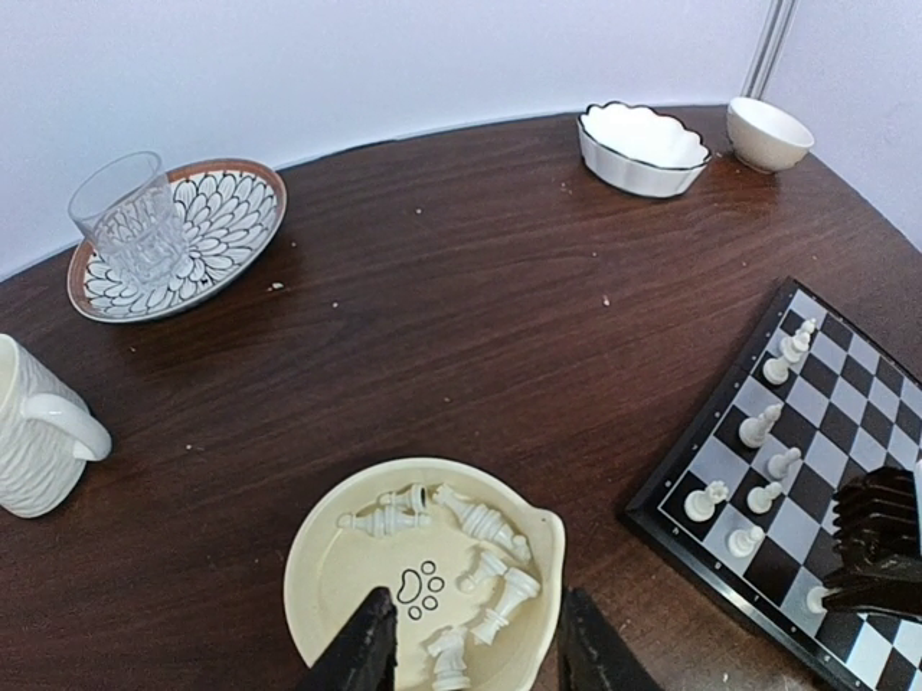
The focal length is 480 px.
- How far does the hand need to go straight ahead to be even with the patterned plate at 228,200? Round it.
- About 14 in.
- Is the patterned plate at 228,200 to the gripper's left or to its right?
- Looks like left.
